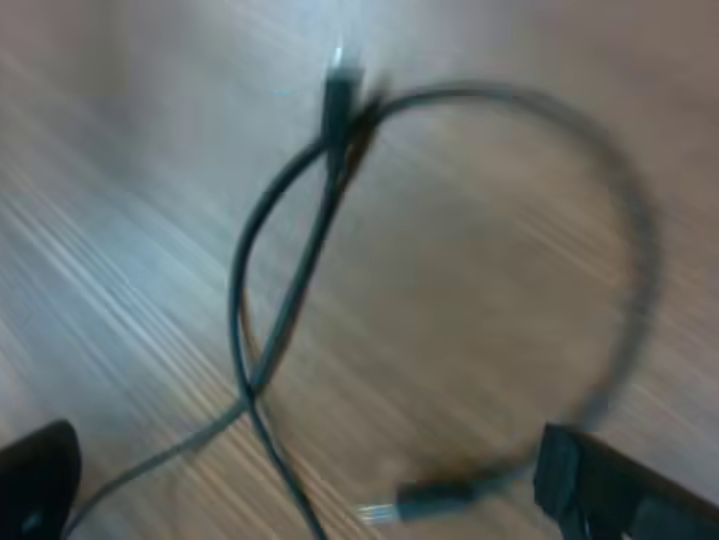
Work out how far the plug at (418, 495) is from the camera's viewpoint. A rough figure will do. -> 188 millimeters
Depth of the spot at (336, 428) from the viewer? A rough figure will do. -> 197 millimeters
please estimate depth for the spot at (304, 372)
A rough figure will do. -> 198 millimeters
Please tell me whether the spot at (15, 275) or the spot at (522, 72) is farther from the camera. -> The spot at (15, 275)
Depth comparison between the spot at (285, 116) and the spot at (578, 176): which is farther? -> The spot at (285, 116)
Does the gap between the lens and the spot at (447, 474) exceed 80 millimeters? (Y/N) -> Y
